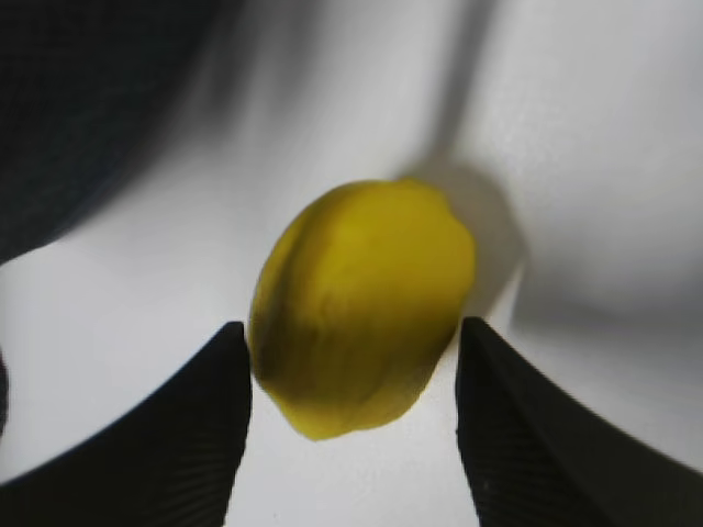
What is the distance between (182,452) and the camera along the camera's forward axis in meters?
0.076

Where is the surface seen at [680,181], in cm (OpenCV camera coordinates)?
(6.9, -1.3, 11.6)

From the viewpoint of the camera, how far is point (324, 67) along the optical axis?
155mm

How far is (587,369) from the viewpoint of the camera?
135 mm

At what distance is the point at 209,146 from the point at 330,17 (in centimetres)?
6.3

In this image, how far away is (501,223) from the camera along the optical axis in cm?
13.8

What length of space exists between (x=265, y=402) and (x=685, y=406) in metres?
0.134

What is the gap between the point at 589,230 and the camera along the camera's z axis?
0.127 m

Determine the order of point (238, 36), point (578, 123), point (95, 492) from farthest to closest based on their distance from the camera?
point (238, 36) > point (578, 123) > point (95, 492)

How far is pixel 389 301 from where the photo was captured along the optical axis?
10.9 cm

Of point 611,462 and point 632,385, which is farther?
point 632,385

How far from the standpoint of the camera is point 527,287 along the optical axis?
0.454ft

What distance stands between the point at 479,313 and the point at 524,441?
0.071m

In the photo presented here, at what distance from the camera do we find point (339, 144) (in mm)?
158

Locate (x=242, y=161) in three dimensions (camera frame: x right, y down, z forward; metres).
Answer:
(-0.037, -0.027, 0.180)

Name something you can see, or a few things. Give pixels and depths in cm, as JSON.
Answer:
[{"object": "lemon", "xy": [364, 303], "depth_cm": 10.7}]
